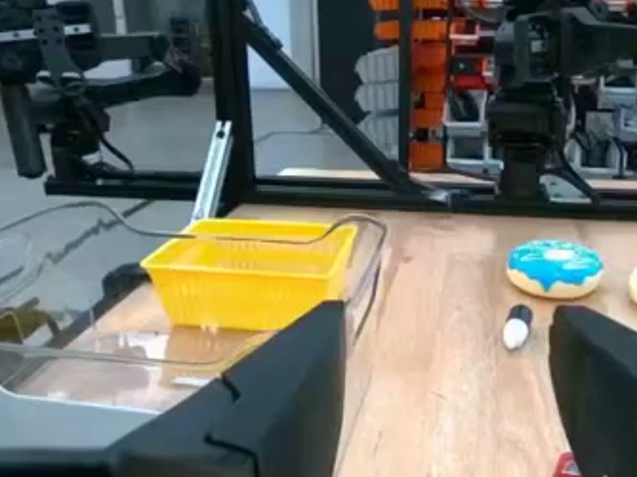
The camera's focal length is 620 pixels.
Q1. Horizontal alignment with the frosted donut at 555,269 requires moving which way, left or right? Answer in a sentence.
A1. Compared with the jaws, the frosted donut at 555,269 is off to the right.

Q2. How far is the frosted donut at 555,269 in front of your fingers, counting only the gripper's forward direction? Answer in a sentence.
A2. In the pointing direction, the distance still to close between the jaws and the frosted donut at 555,269 is 38.9 centimetres.

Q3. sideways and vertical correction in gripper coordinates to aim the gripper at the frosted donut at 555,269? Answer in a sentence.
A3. It's 13.6 centimetres right and 17.5 centimetres down in the gripper's frame.

